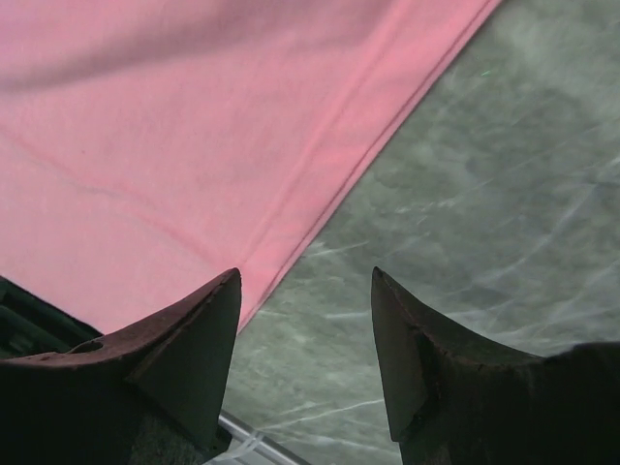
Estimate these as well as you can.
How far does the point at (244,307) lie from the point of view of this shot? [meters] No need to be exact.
0.23 m

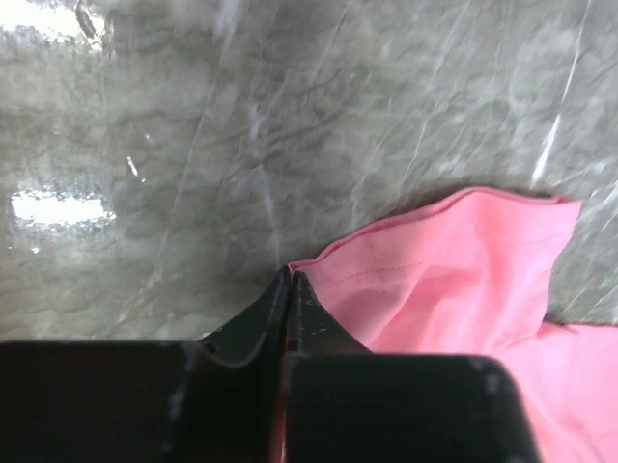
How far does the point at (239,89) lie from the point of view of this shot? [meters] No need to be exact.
0.12 m

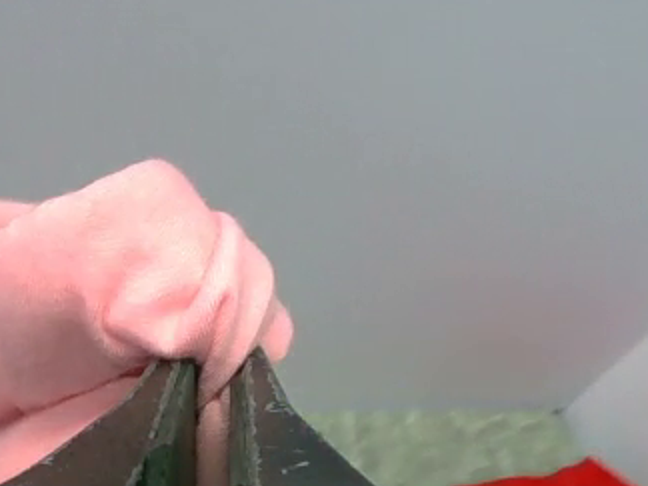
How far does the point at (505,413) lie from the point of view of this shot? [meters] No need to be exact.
1.02 m

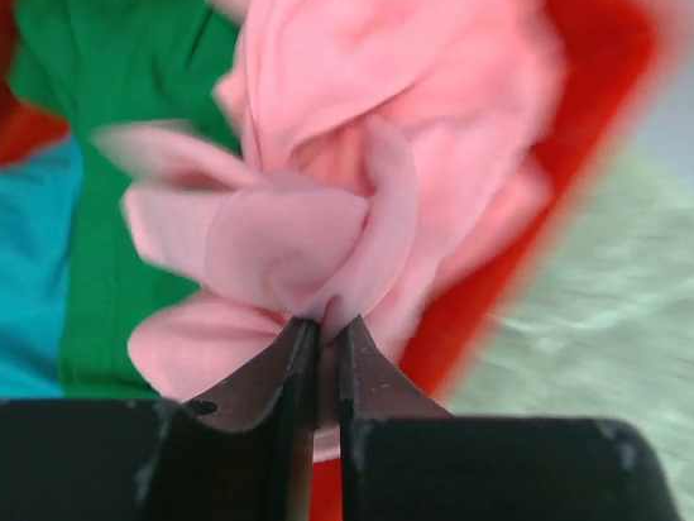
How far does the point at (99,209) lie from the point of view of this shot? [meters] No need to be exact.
0.25 m

